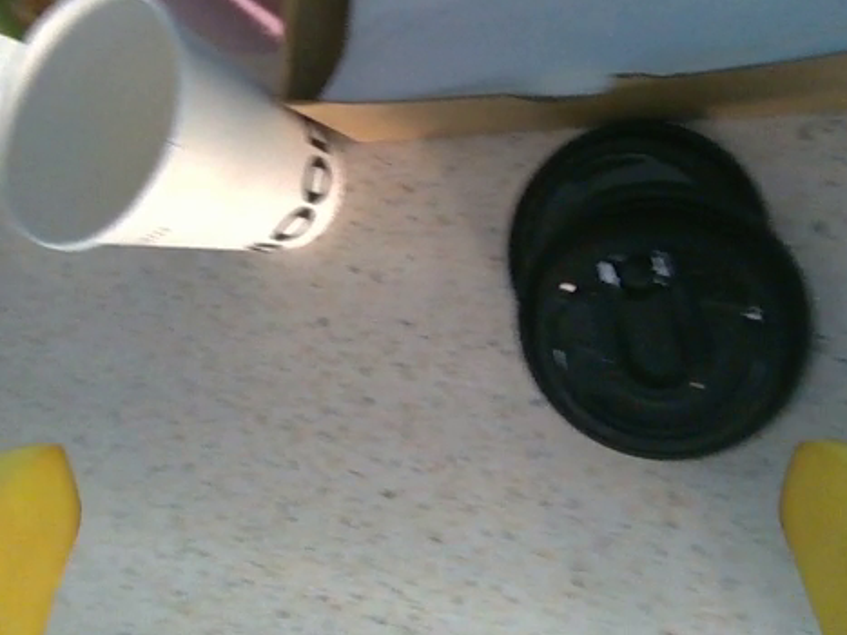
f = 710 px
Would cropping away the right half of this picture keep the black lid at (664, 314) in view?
no
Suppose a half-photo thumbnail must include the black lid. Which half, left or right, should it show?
right
